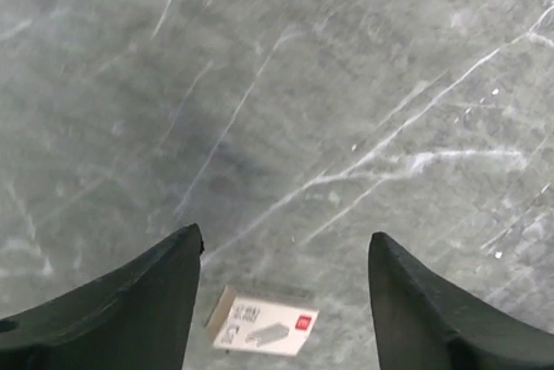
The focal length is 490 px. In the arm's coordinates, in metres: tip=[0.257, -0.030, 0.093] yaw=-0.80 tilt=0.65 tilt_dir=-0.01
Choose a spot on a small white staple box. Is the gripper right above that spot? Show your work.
Small white staple box: at (273, 324)
Where the gripper would land: (201, 146)
Gap right in the image ≈ 0.026 m
Gap up in the image ≈ -0.100 m
Image right, in the arm's axes = (cos(yaw), sin(yaw)) = (cos(-0.80), sin(-0.80)) = (0.697, -0.717)
Image up, in the arm's axes = (-sin(yaw), cos(yaw)) = (0.717, 0.697)
Move = gap right · image right + gap up · image up = 0.026 · (0.697, -0.717) + (-0.100) · (0.717, 0.697) = (-0.054, -0.088) m
Target = tip + move = (0.257, -0.030) + (-0.054, -0.088) = (0.203, -0.118) m
Length of the move = √((-0.054)² + (-0.088)²) = 0.103 m
Lined up (within 0.02 m)? 0.103 ≥ 0.02, so no
